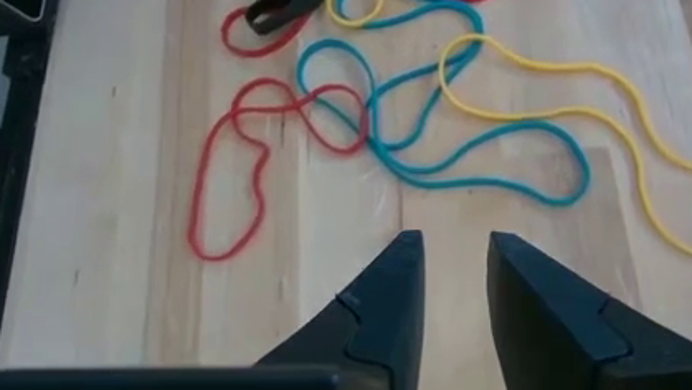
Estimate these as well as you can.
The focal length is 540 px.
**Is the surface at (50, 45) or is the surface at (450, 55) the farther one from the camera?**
the surface at (50, 45)

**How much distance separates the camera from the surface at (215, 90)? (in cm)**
26.9 cm

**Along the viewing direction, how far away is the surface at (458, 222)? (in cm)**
21.8 cm

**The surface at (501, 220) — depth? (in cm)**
21.4 cm

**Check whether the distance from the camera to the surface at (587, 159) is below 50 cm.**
yes

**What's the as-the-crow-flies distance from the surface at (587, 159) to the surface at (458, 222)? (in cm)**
5.9 cm

